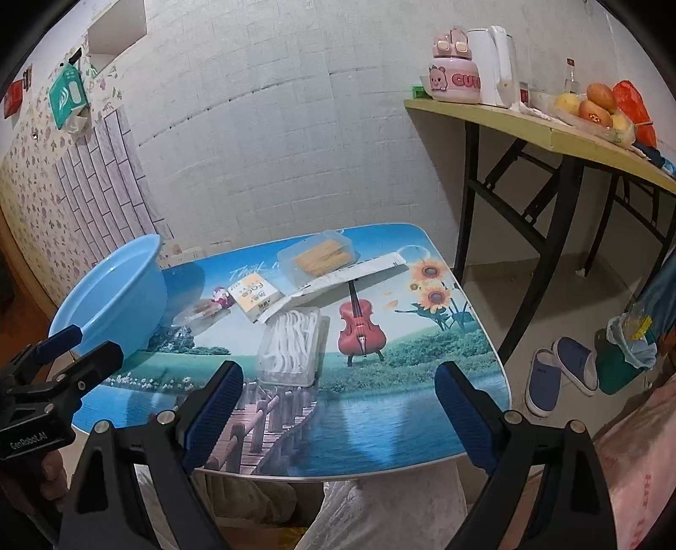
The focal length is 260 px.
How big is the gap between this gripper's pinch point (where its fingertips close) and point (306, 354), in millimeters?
99

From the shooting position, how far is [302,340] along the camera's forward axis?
233 millimetres

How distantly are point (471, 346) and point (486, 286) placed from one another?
0.957 metres

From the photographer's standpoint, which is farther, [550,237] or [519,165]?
[519,165]

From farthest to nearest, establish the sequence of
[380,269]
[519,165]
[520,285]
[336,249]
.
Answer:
1. [520,285]
2. [519,165]
3. [336,249]
4. [380,269]

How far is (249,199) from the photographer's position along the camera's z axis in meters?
0.792

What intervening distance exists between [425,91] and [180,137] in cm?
75.2

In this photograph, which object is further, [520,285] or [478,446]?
[520,285]

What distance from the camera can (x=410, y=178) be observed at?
2.495 ft

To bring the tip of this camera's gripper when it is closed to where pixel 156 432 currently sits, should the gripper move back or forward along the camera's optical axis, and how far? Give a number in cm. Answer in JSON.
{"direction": "back", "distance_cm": 7.4}

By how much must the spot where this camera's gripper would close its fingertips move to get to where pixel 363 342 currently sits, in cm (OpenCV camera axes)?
(2.3, 1.4, 11.7)

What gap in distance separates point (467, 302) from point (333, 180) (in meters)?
0.640

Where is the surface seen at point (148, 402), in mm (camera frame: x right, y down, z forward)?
(-215, 127, 212)

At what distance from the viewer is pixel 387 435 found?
17.2 centimetres

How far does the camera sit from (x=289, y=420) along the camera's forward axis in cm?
19.3

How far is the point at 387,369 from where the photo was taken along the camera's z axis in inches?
8.59

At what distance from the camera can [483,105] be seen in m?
0.384

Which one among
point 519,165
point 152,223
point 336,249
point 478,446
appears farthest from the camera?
point 152,223

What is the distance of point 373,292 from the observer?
29.8 centimetres

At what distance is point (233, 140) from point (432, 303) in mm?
742

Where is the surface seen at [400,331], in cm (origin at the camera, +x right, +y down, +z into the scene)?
(6.1, 4.1, 24.9)

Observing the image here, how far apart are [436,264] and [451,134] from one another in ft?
1.989

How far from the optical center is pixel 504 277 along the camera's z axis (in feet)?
3.399

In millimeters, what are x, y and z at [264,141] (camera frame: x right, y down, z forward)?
(-225, -447, 666)

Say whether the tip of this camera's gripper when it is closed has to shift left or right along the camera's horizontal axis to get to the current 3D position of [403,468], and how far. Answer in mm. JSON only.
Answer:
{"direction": "right", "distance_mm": 45}

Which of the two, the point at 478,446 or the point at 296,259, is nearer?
the point at 478,446

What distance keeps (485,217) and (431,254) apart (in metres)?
0.706
